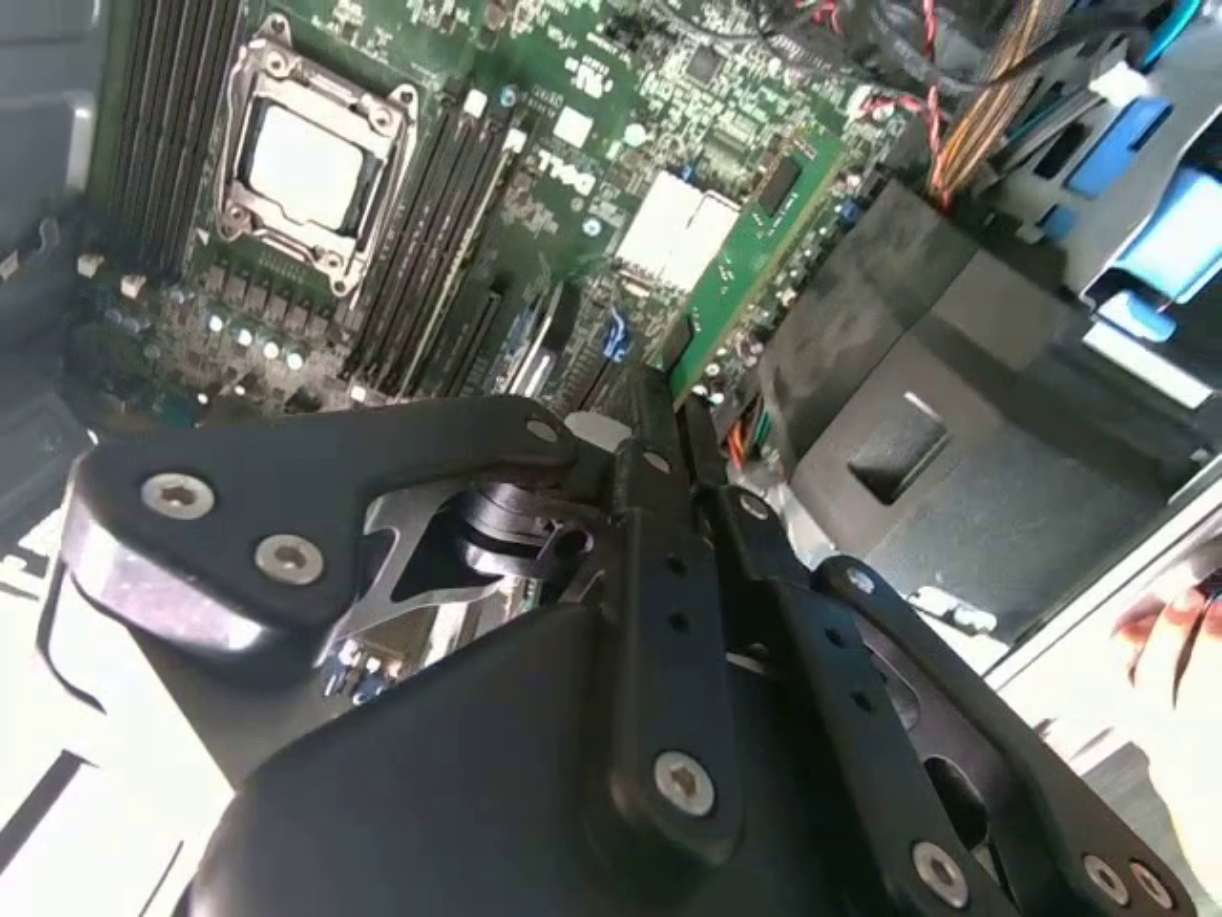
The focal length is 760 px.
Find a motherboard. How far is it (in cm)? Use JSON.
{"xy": [375, 201], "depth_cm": 33.5}
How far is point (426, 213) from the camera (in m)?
0.34
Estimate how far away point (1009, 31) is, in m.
0.22
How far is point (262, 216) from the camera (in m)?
0.34
